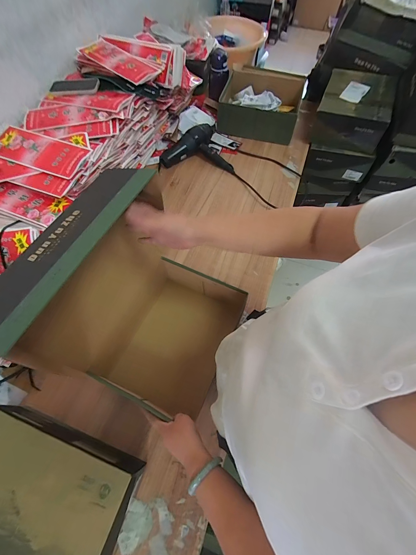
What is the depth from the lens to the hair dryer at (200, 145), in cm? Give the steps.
Edges: (159, 164), (234, 170)
Actual size across the line of sight ≈ 29.7 cm
Size in the image = √((234 − 159)² + (170 − 164)²) = 75 px
Focal length ≈ 250 px
Depth = focal length × actual size ÷ size in the image = 250 × 29.7 ÷ 75 = 99.0 cm
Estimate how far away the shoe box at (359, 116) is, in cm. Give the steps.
Edges: (359, 71), (345, 150)
Actual size across the line of sight ≈ 33.2 cm
Size in the image = √((359 − 345)² + (150 − 71)²) = 80 px
Depth = focal length × actual size ÷ size in the image = 250 × 33.2 ÷ 80 = 103.8 cm
